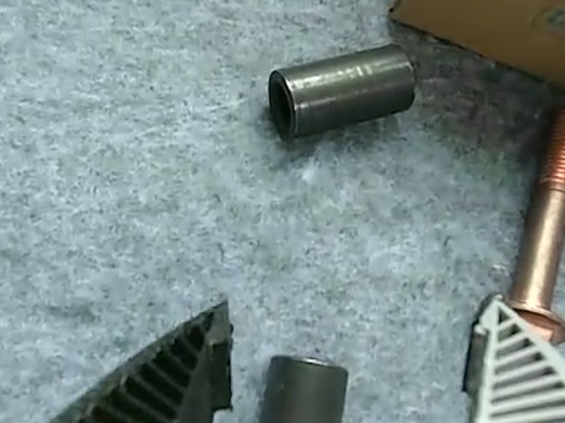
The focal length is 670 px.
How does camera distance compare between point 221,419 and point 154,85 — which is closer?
point 221,419

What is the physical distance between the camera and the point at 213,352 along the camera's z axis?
0.390 feet

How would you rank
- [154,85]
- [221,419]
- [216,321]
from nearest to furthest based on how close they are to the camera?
1. [216,321]
2. [221,419]
3. [154,85]

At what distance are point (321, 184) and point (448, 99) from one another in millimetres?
46

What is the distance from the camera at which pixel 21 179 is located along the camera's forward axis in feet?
0.515

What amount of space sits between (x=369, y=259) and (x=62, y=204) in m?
0.076

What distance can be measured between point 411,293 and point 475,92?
6.2 cm

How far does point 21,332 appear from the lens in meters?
0.147

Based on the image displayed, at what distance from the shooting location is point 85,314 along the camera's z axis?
0.495ft

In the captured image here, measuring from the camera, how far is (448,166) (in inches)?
7.15

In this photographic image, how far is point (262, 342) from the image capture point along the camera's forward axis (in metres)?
0.158

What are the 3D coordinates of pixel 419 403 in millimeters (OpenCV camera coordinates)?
(33, 46, 161)

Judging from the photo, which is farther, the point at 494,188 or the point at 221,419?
the point at 494,188

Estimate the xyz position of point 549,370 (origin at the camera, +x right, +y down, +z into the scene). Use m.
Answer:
(0.042, 0.025, 0.105)

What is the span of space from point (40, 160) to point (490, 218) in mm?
116

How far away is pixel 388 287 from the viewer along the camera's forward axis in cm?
16.8

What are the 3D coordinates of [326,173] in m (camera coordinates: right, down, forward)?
(0.011, -0.010, 0.174)

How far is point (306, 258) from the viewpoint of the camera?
166mm

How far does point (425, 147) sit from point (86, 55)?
92 mm

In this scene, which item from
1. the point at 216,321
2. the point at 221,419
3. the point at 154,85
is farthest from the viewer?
the point at 154,85

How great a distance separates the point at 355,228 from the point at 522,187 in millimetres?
50

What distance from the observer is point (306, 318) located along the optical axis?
16.2 cm
